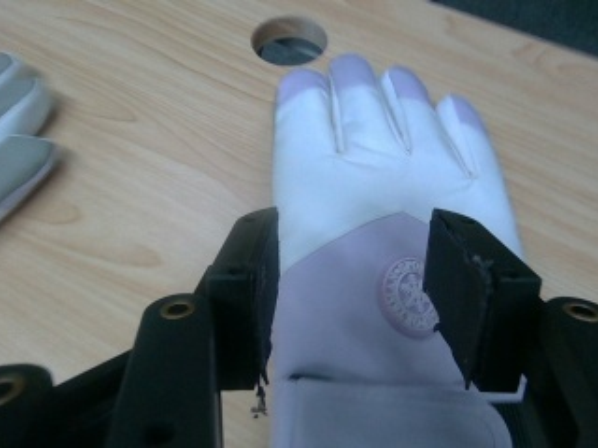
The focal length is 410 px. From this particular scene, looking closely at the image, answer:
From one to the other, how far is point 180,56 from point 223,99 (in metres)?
0.048

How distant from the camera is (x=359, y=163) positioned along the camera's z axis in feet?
0.562

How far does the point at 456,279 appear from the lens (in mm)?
82

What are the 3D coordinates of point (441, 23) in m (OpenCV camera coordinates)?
(0.098, -0.138, 0.274)

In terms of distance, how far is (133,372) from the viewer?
57mm

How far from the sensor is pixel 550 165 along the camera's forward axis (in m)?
0.218

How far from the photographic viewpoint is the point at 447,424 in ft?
0.367

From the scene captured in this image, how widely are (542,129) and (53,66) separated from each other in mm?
299

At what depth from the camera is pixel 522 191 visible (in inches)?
8.27

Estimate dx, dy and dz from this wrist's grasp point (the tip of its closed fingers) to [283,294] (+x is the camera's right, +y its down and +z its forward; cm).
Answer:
(-1.9, 2.1, 4.7)

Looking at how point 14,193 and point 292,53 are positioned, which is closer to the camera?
point 14,193

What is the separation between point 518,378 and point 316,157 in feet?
0.402

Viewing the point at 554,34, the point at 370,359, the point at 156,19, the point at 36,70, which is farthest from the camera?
the point at 554,34

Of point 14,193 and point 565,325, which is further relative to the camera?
point 14,193

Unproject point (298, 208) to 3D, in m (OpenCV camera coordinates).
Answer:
(0.000, -0.007, 0.170)

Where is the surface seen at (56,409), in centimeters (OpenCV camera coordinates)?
(-3.5, 2.7, 6.0)

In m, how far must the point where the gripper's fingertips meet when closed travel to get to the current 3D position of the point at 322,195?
0.059

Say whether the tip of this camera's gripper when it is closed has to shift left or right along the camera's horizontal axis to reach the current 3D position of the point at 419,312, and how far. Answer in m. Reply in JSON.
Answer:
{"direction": "right", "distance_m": 0.030}

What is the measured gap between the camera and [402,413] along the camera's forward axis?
0.121 m

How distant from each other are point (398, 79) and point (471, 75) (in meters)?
0.071

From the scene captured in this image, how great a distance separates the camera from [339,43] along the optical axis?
0.868 feet

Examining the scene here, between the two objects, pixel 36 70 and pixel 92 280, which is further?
pixel 36 70

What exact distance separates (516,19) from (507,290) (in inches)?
54.80

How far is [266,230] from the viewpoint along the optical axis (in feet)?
0.304

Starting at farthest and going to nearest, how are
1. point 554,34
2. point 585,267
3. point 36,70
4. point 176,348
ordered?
point 554,34 → point 36,70 → point 585,267 → point 176,348

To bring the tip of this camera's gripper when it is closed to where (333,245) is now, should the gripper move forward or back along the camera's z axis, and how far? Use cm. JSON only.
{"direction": "forward", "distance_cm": 4.4}

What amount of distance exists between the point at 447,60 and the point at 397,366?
0.671 feet
